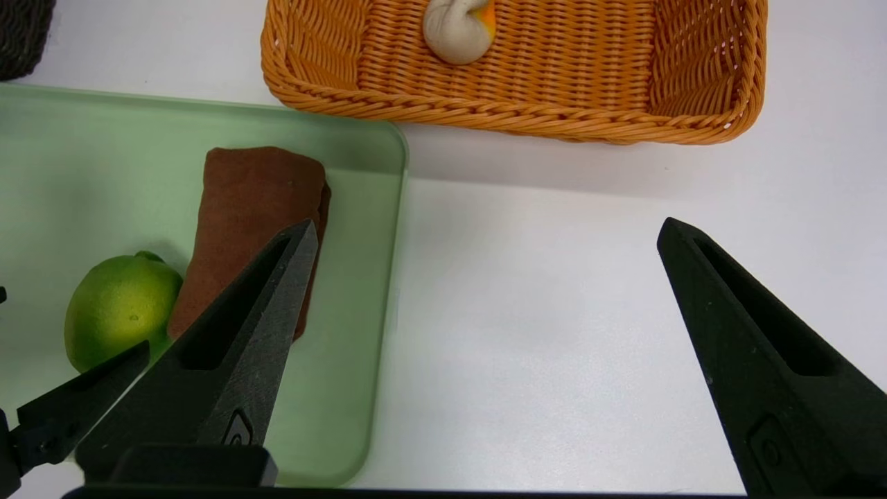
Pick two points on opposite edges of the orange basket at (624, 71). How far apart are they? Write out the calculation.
Actual span ≈ 29.2 cm
Edges: (263, 72), (764, 72)
Span in pixels = 764 - 263 = 501 px
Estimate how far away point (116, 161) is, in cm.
35.2
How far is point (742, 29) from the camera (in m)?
0.263
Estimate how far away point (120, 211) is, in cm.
34.4
